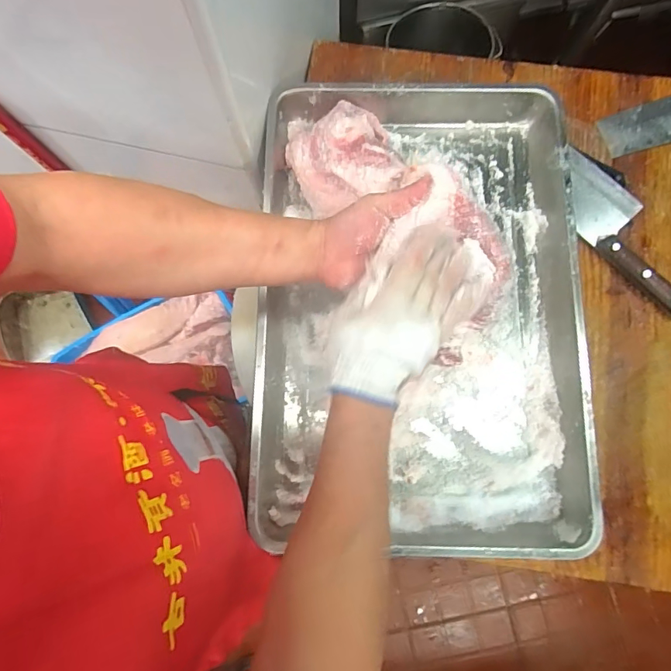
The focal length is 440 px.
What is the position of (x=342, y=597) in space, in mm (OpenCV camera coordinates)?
(5, 182, 306)

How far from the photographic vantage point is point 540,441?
1.796 ft

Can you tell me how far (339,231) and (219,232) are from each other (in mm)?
109

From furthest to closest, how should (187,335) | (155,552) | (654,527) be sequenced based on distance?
(187,335), (654,527), (155,552)

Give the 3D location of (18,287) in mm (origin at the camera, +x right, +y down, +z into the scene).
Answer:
(-240, -37, 335)

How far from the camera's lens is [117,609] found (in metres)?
0.235

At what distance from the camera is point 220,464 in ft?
1.442

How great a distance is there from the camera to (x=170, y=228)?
1.191 ft

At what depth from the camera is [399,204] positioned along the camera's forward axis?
411mm

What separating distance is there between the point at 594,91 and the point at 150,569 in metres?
0.930

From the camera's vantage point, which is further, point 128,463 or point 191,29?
point 191,29

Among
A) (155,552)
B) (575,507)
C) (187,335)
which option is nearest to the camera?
(155,552)

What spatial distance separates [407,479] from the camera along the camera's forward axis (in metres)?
0.533

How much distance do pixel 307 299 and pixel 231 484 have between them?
24.6 cm

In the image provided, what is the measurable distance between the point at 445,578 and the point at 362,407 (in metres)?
1.227

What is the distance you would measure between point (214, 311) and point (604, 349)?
2.848 feet

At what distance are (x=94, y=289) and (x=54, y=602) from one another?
0.237 metres

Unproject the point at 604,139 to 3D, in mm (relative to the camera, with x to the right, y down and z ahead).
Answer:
(448, -326, 734)

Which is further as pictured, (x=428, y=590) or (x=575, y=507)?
(x=428, y=590)

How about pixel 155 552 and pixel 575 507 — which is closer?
pixel 155 552

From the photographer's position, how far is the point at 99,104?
540 millimetres

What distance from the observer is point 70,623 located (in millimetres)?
205

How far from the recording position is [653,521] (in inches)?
24.25
